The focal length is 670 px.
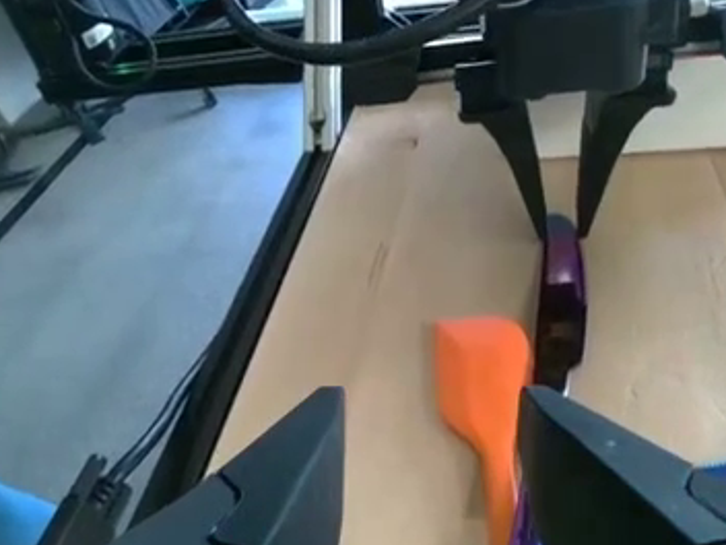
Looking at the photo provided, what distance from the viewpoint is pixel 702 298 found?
0.913 ft

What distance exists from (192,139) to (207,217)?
1.769 ft

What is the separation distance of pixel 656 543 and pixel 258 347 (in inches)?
10.07

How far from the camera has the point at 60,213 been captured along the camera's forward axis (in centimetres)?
212.4

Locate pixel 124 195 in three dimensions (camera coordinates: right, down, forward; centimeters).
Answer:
(-75.5, -24.4, 213.2)

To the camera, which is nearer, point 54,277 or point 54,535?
point 54,535

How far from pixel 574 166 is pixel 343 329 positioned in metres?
0.16

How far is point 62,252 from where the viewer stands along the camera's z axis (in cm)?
193.4

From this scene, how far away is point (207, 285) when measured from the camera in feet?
5.48

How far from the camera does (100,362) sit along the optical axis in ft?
5.04

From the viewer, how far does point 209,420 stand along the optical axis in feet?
0.92

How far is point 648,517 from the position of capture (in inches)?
2.51

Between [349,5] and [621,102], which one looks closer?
[621,102]

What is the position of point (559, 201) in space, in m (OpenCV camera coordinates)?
(0.103, -0.037, 0.347)

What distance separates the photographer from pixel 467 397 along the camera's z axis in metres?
0.26

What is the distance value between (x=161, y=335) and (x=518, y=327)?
1392 mm

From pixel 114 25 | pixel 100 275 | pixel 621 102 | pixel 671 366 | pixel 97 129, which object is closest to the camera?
pixel 671 366

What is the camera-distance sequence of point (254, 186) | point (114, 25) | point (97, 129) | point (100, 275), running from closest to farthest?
1. point (114, 25)
2. point (100, 275)
3. point (254, 186)
4. point (97, 129)

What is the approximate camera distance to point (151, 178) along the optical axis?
2.18 metres

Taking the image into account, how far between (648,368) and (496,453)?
72 millimetres

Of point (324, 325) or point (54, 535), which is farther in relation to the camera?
point (324, 325)

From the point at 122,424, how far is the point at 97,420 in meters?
0.06

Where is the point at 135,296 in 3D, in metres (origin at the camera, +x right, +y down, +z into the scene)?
(-0.579, 0.061, 1.701)
